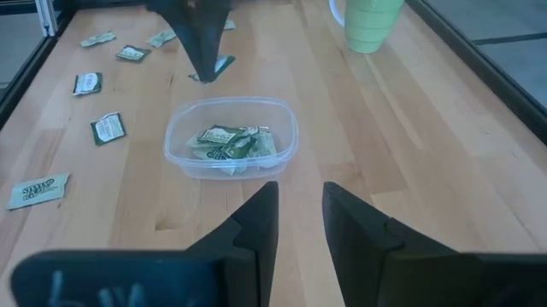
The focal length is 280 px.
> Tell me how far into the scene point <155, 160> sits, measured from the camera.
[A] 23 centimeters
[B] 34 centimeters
[B] 34 centimeters
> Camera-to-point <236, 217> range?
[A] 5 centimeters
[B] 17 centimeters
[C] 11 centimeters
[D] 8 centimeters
[D] 8 centimeters
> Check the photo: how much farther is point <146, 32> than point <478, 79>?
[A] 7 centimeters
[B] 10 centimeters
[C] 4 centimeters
[B] 10 centimeters
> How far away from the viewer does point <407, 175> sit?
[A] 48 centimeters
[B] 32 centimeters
[B] 32 centimeters
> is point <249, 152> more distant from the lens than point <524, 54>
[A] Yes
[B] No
[B] No
